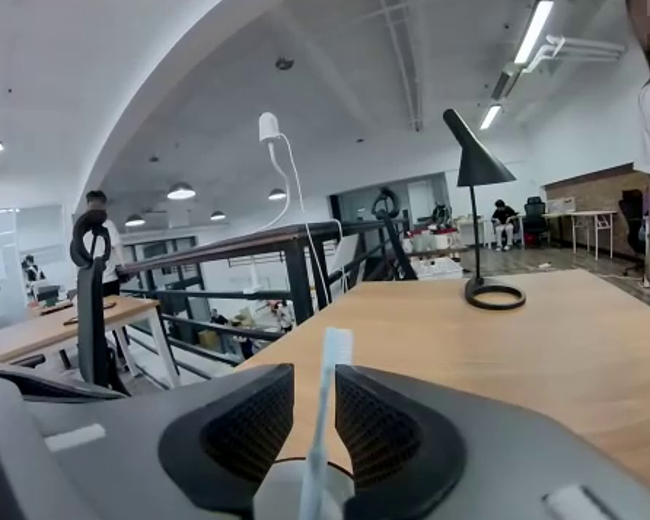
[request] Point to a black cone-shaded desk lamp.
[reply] <475, 153>
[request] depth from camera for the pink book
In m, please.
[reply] I can't find the pink book in this picture.
